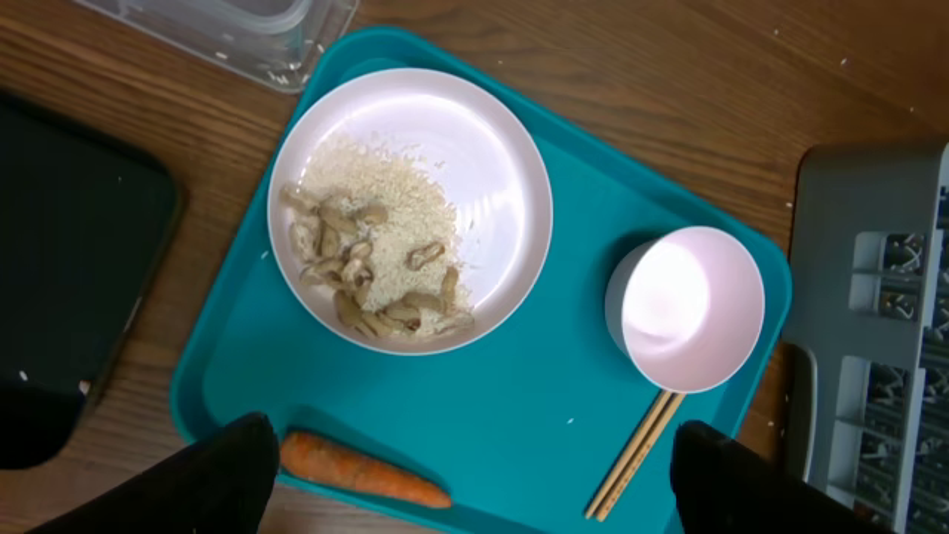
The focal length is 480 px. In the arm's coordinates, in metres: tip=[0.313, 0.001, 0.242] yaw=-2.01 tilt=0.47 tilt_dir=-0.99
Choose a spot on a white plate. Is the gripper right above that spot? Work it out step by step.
White plate: pixel (417, 109)
Going straight down, the gripper lands at: (385, 299)
Offset right in the image ≈ 0.022 m
Offset up in the image ≈ 0.127 m
Image right, in the arm's axes = (cos(yaw), sin(yaw)) = (cos(-2.01), sin(-2.01)) = (-0.425, -0.905)
Image up, in the arm's axes = (-sin(yaw), cos(yaw)) = (0.905, -0.425)
Move = offset right · image right + offset up · image up = 0.022 · (-0.425, -0.905) + 0.127 · (0.905, -0.425) = (0.106, -0.074) m
Goal = tip + move = (0.313, 0.001) + (0.106, -0.074) = (0.419, -0.073) m
Distance to move = √(0.106² + (-0.074)²) = 0.129 m
Lined up (within 0.02 m)? 0.129 ≥ 0.02, so no
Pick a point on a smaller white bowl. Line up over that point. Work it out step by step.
Smaller white bowl: pixel (687, 288)
Going straight down, the gripper lands at: (385, 299)
Offset right in the image ≈ 0.240 m
Offset up in the image ≈ 0.002 m
Image right, in the arm's axes = (cos(yaw), sin(yaw)) = (cos(-2.01), sin(-2.01)) = (-0.425, -0.905)
Image up, in the arm's axes = (-sin(yaw), cos(yaw)) = (0.905, -0.425)
Move = offset right · image right + offset up · image up = 0.240 · (-0.425, -0.905) + 0.002 · (0.905, -0.425) = (-0.100, -0.218) m
Goal = tip + move = (0.313, 0.001) + (-0.100, -0.218) = (0.213, -0.217) m
Distance to move = √((-0.100)² + (-0.218)²) = 0.240 m
Lined up already (within 0.02 m)? 0.240 ≥ 0.02, so no
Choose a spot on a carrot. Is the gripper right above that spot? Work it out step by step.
Carrot: pixel (318, 460)
Going straight down, the gripper lands at: (385, 299)
Offset right in the image ≈ -0.043 m
Offset up in the image ≈ -0.102 m
Image right, in the arm's axes = (cos(yaw), sin(yaw)) = (cos(-2.01), sin(-2.01)) = (-0.425, -0.905)
Image up, in the arm's axes = (-sin(yaw), cos(yaw)) = (0.905, -0.425)
Move = offset right · image right + offset up · image up = -0.043 · (-0.425, -0.905) + (-0.102) · (0.905, -0.425) = (-0.074, 0.082) m
Goal = tip + move = (0.313, 0.001) + (-0.074, 0.082) = (0.239, 0.083) m
Distance to move = √((-0.074)² + 0.082²) = 0.110 m
Lined up (within 0.02 m)? 0.110 ≥ 0.02, so no
